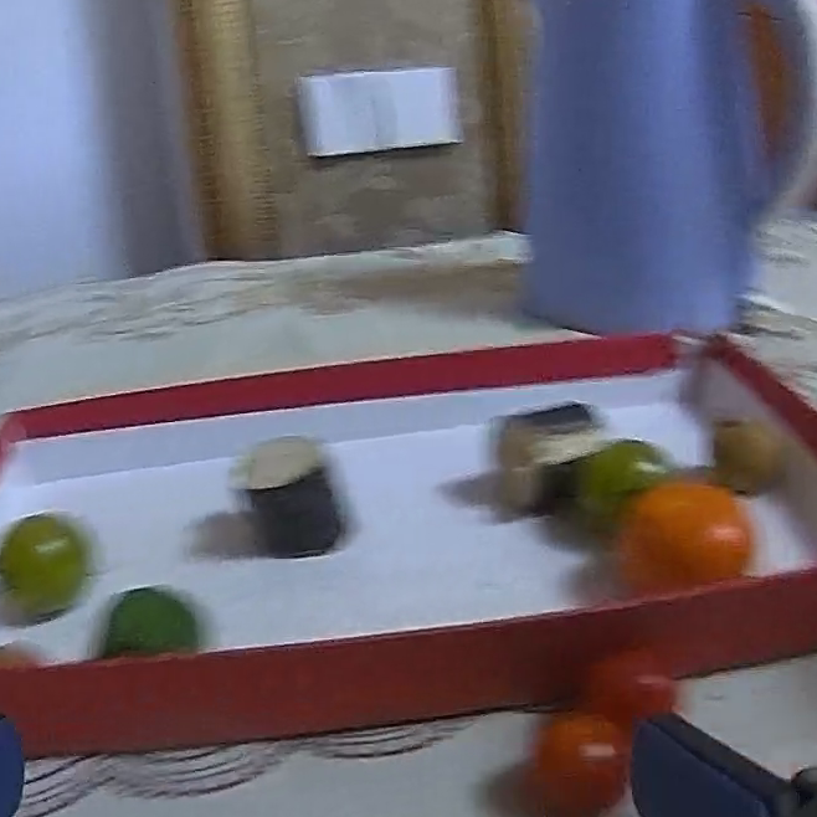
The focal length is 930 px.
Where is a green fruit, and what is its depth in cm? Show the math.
Pixel: (40, 558)
Opposite edges: (10, 597), (79, 528)
Apparent span = sqrt((79 - 10)^2 + (597 - 528)^2) = 98 px
Physical span ≈ 3.2 cm
Depth = focal length * physical span / apparent span = 930 * 3.2 / 98 = 30.4 cm
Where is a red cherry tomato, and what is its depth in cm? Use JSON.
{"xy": [577, 749], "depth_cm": 19.8}
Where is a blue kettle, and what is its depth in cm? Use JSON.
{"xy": [653, 188], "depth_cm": 46.1}
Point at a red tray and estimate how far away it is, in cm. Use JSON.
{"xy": [399, 424], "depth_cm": 39.4}
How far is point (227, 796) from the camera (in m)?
0.222
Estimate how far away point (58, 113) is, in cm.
92.0
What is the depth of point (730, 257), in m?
0.479
